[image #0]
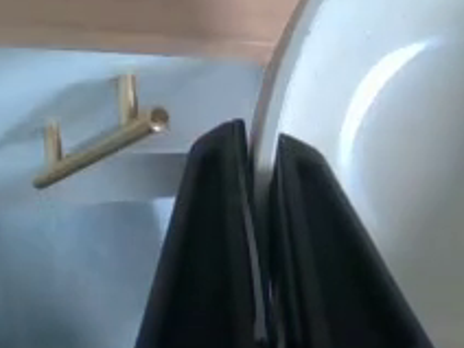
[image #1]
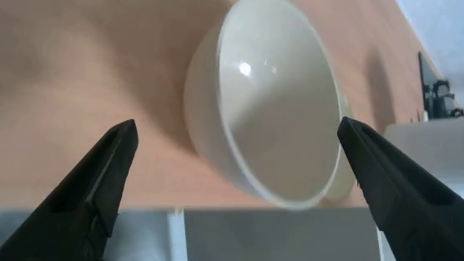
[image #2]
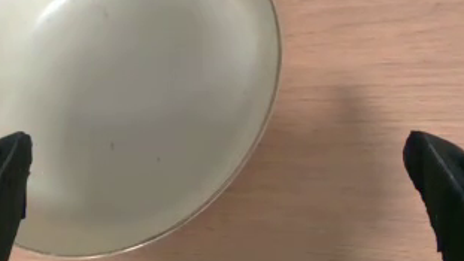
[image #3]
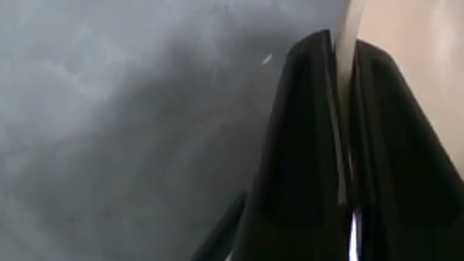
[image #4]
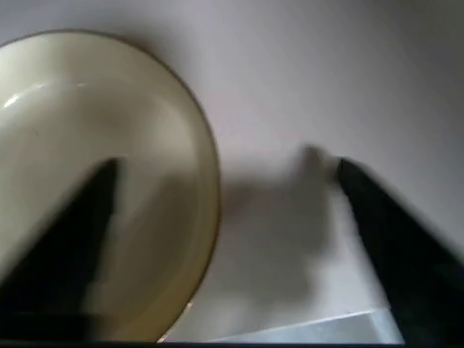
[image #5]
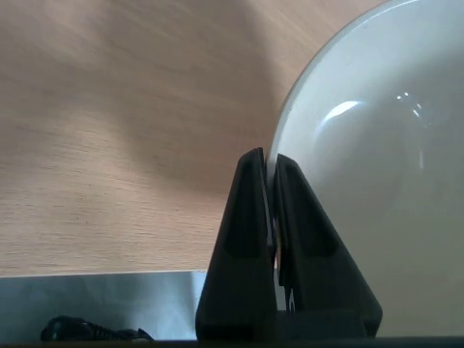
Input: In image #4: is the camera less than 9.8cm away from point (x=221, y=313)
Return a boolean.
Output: false
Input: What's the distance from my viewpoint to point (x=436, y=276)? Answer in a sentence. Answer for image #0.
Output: The image puts point (x=436, y=276) at a depth of 18.5cm.
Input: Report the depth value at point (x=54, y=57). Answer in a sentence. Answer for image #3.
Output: The depth at point (x=54, y=57) is 63.6cm.
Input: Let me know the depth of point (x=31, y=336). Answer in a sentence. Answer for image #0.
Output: Point (x=31, y=336) sits 94.7cm from the camera.
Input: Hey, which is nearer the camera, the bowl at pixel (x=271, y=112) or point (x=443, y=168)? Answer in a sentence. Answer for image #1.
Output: Of the bowl at pixel (x=271, y=112) and point (x=443, y=168), the shallower in depth is the bowl at pixel (x=271, y=112).
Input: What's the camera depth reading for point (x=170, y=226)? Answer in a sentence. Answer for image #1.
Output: The distance between the lens and point (x=170, y=226) is 100.3cm.
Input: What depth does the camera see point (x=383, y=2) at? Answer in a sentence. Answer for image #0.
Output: Judging by eye, point (x=383, y=2) is 16.1cm from the camera.
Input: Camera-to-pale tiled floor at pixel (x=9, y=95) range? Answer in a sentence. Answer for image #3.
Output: The distance from the camera to the pale tiled floor at pixel (x=9, y=95) comes out to 64.4cm.
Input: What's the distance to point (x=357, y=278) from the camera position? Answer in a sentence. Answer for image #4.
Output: Judging by eye, point (x=357, y=278) is 14.6cm from the camera.
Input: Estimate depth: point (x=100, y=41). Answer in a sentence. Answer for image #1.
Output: Point (x=100, y=41) sits 15.9cm from the camera.
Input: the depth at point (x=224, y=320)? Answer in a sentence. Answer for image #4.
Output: The range from the camera to point (x=224, y=320) is 14.9cm.
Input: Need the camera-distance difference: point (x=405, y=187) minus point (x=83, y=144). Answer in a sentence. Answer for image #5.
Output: Behind point (x=83, y=144), at a greater camera distance, sits point (x=405, y=187), by 4.8cm.
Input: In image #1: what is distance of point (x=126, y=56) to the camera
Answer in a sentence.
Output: Point (x=126, y=56) appears at a camera distance of 17.0cm.
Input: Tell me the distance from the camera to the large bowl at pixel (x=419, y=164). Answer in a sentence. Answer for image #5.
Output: The large bowl at pixel (x=419, y=164) is at a depth of 17.9cm.
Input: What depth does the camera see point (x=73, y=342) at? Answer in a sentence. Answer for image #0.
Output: The depth at point (x=73, y=342) is 98.1cm.
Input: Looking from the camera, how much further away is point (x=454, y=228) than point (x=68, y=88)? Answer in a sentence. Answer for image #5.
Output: The additional distance from the camera to point (x=454, y=228), beyond point (x=68, y=88), is 3.9cm.
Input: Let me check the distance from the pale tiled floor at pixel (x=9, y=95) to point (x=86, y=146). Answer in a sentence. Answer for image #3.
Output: Measured in 3D, the distance from the pale tiled floor at pixel (x=9, y=95) to point (x=86, y=146) is 9.9cm.
